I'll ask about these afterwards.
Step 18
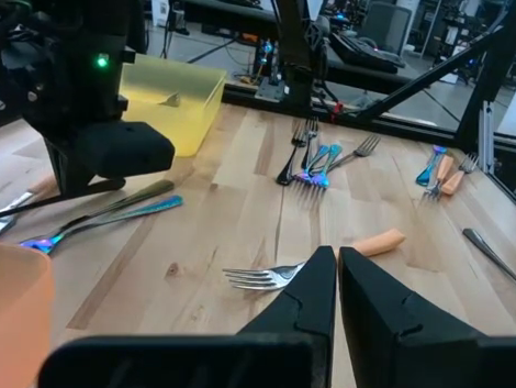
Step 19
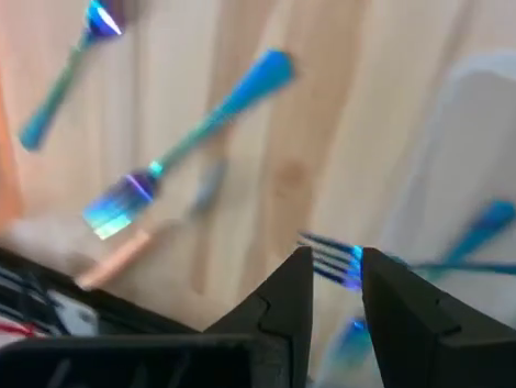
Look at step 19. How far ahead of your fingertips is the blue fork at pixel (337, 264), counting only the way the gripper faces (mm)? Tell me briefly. 132mm or so.
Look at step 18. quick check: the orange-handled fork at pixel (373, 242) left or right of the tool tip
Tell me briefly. Right, no doubt.
